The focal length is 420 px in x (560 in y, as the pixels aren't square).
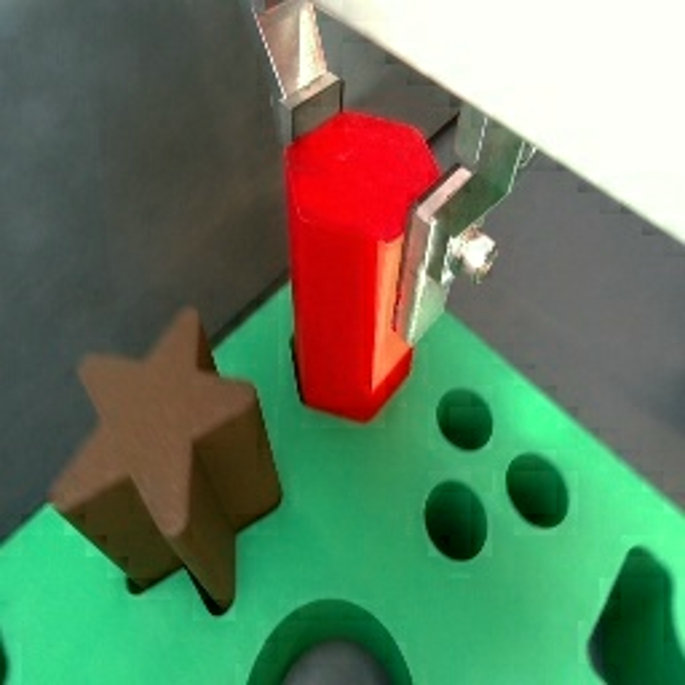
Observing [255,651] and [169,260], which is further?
[169,260]

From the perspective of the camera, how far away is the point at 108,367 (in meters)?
0.124

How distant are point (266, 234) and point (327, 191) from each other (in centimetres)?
15.4

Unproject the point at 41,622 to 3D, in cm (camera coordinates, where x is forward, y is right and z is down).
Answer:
(14.0, -9.8, 7.0)

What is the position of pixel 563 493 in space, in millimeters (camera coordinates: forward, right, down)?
(154, 85, 41)

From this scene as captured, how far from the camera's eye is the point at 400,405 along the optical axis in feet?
0.562

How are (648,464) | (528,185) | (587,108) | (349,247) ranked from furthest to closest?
(528,185) > (648,464) > (349,247) > (587,108)

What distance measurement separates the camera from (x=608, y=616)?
0.166m

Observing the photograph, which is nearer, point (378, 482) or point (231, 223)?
point (378, 482)

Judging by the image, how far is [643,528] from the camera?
0.143 meters

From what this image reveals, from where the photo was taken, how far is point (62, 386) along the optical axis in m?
0.210

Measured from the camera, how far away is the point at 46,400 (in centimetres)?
20.7

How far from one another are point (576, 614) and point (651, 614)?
0.034m

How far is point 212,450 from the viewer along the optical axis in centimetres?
11.8

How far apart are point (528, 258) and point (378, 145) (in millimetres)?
186

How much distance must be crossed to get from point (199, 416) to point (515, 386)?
12.5cm

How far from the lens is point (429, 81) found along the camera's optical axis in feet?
1.105

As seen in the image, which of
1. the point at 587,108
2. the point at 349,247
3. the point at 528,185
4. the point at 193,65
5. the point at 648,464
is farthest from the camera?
the point at 528,185

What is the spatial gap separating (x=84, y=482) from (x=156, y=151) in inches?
6.67

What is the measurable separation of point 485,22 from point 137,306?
207mm

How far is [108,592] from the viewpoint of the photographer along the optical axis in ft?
0.469

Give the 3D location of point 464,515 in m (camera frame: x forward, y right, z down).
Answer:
(0.164, 0.051, 0.050)

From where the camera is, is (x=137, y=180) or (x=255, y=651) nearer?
(x=255, y=651)
